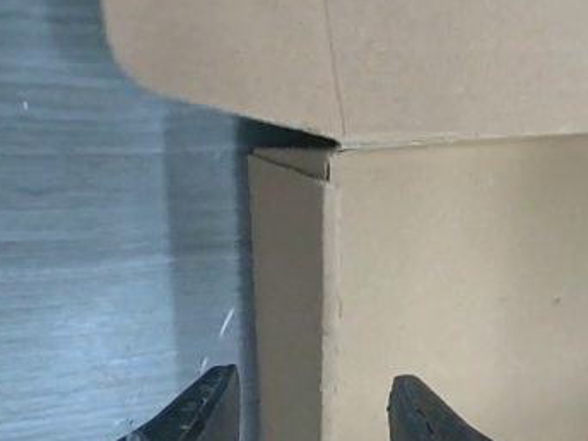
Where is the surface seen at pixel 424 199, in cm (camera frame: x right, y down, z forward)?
(5.0, -0.8, 25.8)

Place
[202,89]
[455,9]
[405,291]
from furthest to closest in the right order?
[405,291] → [455,9] → [202,89]

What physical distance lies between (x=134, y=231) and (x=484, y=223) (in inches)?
5.50

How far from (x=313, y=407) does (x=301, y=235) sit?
53 millimetres

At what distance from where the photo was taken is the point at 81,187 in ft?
0.686

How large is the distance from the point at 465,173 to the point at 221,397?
6.72 inches

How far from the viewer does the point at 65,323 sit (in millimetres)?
215

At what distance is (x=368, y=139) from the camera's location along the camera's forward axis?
0.176 metres

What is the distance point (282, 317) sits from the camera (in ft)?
0.709

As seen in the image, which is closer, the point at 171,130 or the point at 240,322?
the point at 171,130

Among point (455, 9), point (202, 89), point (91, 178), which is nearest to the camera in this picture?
point (202, 89)

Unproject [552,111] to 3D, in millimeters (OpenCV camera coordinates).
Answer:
(76, -32, 199)

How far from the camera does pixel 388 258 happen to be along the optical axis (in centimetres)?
25.8

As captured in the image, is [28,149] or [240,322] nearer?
[28,149]

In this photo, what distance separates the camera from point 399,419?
123 millimetres

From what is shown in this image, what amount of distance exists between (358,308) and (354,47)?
11.1cm

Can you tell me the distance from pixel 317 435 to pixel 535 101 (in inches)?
4.63

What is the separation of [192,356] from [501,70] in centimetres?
13.7

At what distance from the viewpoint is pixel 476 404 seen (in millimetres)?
291

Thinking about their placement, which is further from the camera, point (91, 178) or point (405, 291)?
point (405, 291)

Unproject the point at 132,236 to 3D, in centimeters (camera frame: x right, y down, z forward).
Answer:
(-5.2, 0.6, 21.8)

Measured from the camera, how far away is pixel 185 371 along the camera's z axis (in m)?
0.234

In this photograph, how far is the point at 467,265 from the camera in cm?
27.3
